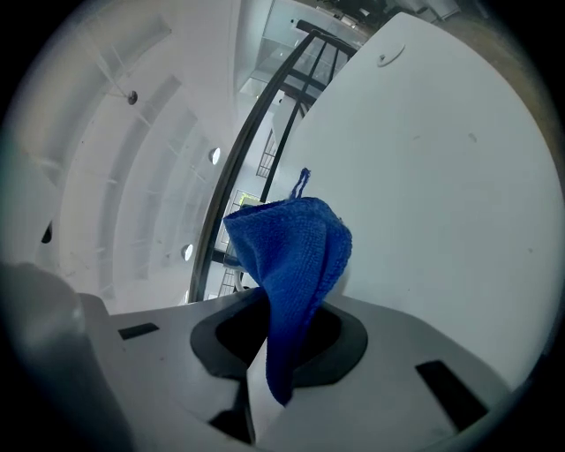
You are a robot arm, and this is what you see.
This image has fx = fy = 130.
The spot at (267, 146) — depth? Answer: 4.47 m
Distance of the spot at (189, 176) from the lens? Answer: 4.10 m
closer one? the spot at (223, 127) / the spot at (249, 121) Answer: the spot at (249, 121)
How far from the camera would you say the spot at (223, 146) is? Answer: 4.65 m
Is the separation between the spot at (198, 178) and the camera under 3 m? Answer: no
Checking: how far is the spot at (171, 267) from my camera right now? Answer: 4.01 m
